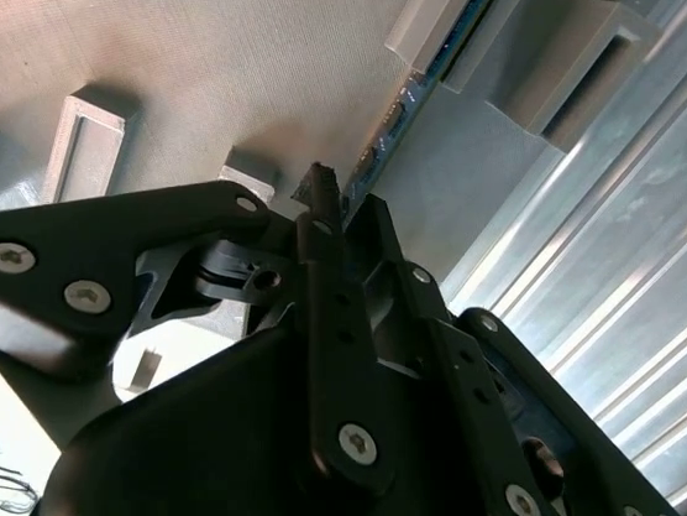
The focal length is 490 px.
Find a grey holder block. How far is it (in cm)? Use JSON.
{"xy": [604, 41], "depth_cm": 11.6}
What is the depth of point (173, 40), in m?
0.138
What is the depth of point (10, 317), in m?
0.067
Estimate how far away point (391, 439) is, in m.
0.069
